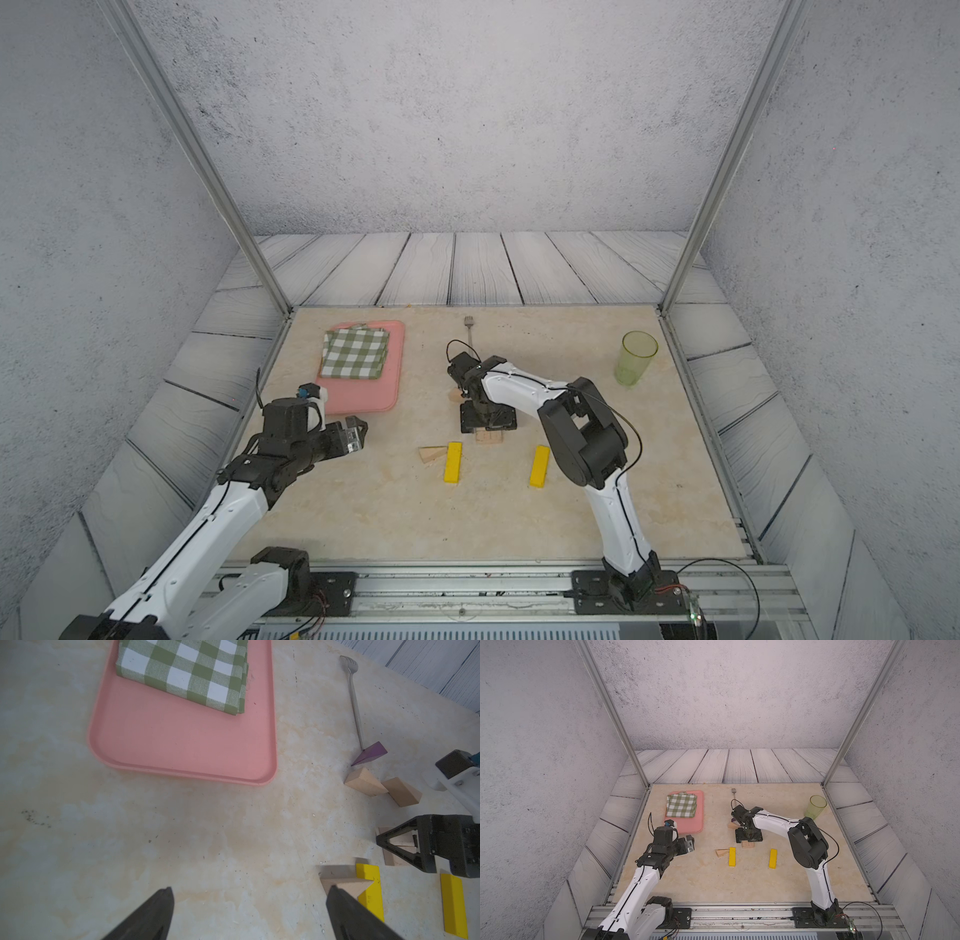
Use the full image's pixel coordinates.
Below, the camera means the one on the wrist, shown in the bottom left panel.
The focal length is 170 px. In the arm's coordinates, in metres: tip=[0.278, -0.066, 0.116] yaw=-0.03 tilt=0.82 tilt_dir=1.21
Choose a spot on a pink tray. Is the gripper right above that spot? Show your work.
Pink tray: at (181, 744)
Spot straight below the gripper: (212, 869)
Offset right in the image ≈ -0.046 m
Offset up in the image ≈ 0.140 m
Image right, in the arm's axes = (cos(yaw), sin(yaw)) = (cos(-0.03), sin(-0.03)) = (1.000, -0.030)
Image up, in the arm's axes = (-sin(yaw), cos(yaw)) = (0.030, 1.000)
Move = offset right × image right + offset up × image up = -0.046 × (1.000, -0.030) + 0.140 × (0.030, 1.000) = (-0.042, 0.141) m
New position = tip + move = (0.278, -0.066) + (-0.042, 0.141) = (0.236, 0.075) m
Distance to move = √((-0.042)² + 0.141²) = 0.147 m
Lined up (within 0.02 m)? 0.147 ≥ 0.02, so no
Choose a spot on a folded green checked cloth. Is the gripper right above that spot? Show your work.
Folded green checked cloth: at (187, 671)
Spot straight below the gripper: (212, 869)
Offset right in the image ≈ -0.049 m
Offset up in the image ≈ 0.228 m
Image right, in the arm's axes = (cos(yaw), sin(yaw)) = (cos(-0.03), sin(-0.03)) = (1.000, -0.030)
Image up, in the arm's axes = (-sin(yaw), cos(yaw)) = (0.030, 1.000)
Move = offset right × image right + offset up × image up = -0.049 × (1.000, -0.030) + 0.228 × (0.030, 1.000) = (-0.042, 0.229) m
New position = tip + move = (0.278, -0.066) + (-0.042, 0.229) = (0.236, 0.163) m
Distance to move = √((-0.042)² + 0.229²) = 0.233 m
Lined up (within 0.02 m)? 0.233 ≥ 0.02, so no
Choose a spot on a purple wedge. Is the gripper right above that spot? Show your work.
Purple wedge: at (370, 754)
Spot straight below the gripper: (212, 869)
Offset right in the image ≈ 0.263 m
Offset up in the image ≈ 0.171 m
Image right, in the arm's axes = (cos(yaw), sin(yaw)) = (cos(-0.03), sin(-0.03)) = (1.000, -0.030)
Image up, in the arm's axes = (-sin(yaw), cos(yaw)) = (0.030, 1.000)
Move = offset right × image right + offset up × image up = 0.263 × (1.000, -0.030) + 0.171 × (0.030, 1.000) = (0.268, 0.163) m
New position = tip + move = (0.278, -0.066) + (0.268, 0.163) = (0.546, 0.097) m
Distance to move = √(0.268² + 0.163²) = 0.314 m
Lined up (within 0.02 m)? 0.314 ≥ 0.02, so no
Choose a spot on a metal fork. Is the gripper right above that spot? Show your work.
Metal fork: at (354, 697)
Spot straight below the gripper: (212, 869)
Offset right in the image ≈ 0.279 m
Offset up in the image ≈ 0.307 m
Image right, in the arm's axes = (cos(yaw), sin(yaw)) = (cos(-0.03), sin(-0.03)) = (1.000, -0.030)
Image up, in the arm's axes = (-sin(yaw), cos(yaw)) = (0.030, 1.000)
Move = offset right × image right + offset up × image up = 0.279 × (1.000, -0.030) + 0.307 × (0.030, 1.000) = (0.288, 0.299) m
New position = tip + move = (0.278, -0.066) + (0.288, 0.299) = (0.566, 0.233) m
Distance to move = √(0.288² + 0.299²) = 0.415 m
Lined up (within 0.02 m)? 0.415 ≥ 0.02, so no
